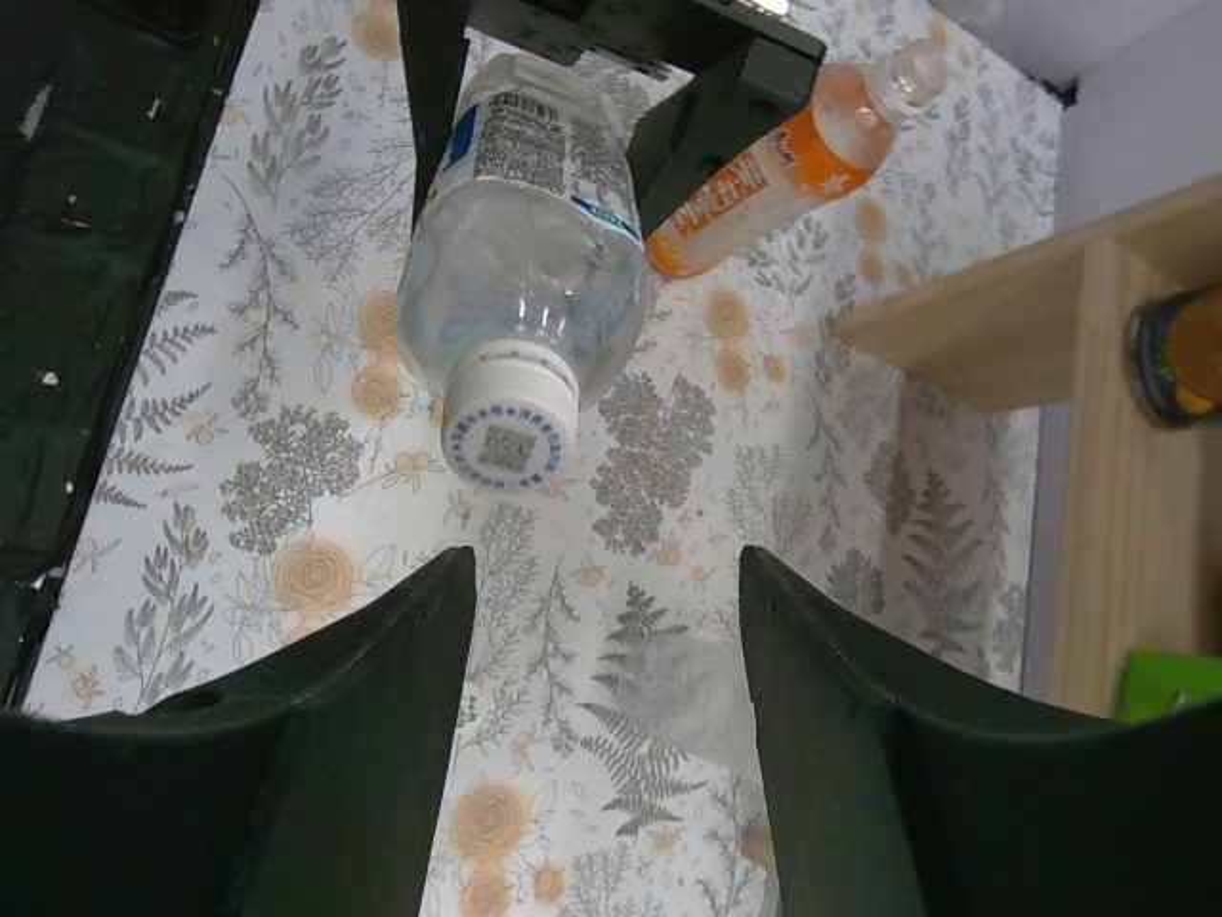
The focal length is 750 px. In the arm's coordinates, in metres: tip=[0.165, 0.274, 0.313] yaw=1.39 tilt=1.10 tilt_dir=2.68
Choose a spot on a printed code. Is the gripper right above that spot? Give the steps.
Printed code: at (506, 449)
Where the gripper would land: (348, 573)
Error right in the image ≈ -0.015 m (measured parallel to the ground, though from here the point appears right of the landing spot)
Error up in the image ≈ 0.024 m
Image right, in the arm's axes = (cos(yaw), sin(yaw)) = (cos(1.39), sin(1.39)) = (0.180, 0.984)
Image up, in the arm's axes = (-sin(yaw), cos(yaw)) = (-0.984, 0.180)
Move = error right × image right + error up × image up = -0.015 × (0.180, 0.984) + 0.024 × (-0.984, 0.180) = (-0.026, -0.010) m
New position = tip + move = (0.165, 0.274) + (-0.026, -0.010) = (0.139, 0.264) m
Length of the move = √((-0.026)² + (-0.010)²) = 0.028 m
Lined up (within 0.02 m)? 0.028 ≥ 0.02, so no
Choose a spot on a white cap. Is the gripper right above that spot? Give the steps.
White cap: at (510, 392)
Where the gripper would land: (348, 573)
Error right in the image ≈ -0.017 m (measured parallel to the ground, though from here the point appears right of the landing spot)
Error up in the image ≈ 0.034 m
Image right, in the arm's axes = (cos(yaw), sin(yaw)) = (cos(1.39), sin(1.39)) = (0.180, 0.984)
Image up, in the arm's axes = (-sin(yaw), cos(yaw)) = (-0.984, 0.180)
Move = error right × image right + error up × image up = -0.017 × (0.180, 0.984) + 0.034 × (-0.984, 0.180) = (-0.037, -0.011) m
New position = tip + move = (0.165, 0.274) + (-0.037, -0.011) = (0.128, 0.263) m
Length of the move = √((-0.037)² + (-0.011)²) = 0.039 m
Lined up (within 0.02 m)? 0.039 ≥ 0.02, so no
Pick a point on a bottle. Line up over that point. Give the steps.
Bottle: at (833, 144)
Where the gripper would land: (348, 573)
Error right in the image ≈ 0.180 m
Error up in the image ≈ 0.204 m
Image right, in the arm's axes = (cos(yaw), sin(yaw)) = (cos(1.39), sin(1.39)) = (0.180, 0.984)
Image up, in the arm's axes = (-sin(yaw), cos(yaw)) = (-0.984, 0.180)
Move = error right × image right + error up × image up = 0.180 × (0.180, 0.984) + 0.204 × (-0.984, 0.180) = (-0.168, 0.214) m
New position = tip + move = (0.165, 0.274) + (-0.168, 0.214) = (-0.003, 0.488) m
Length of the move = √((-0.168)² + 0.214²) = 0.272 m
Lined up already (within 0.02 m)? 0.272 ≥ 0.02, so no
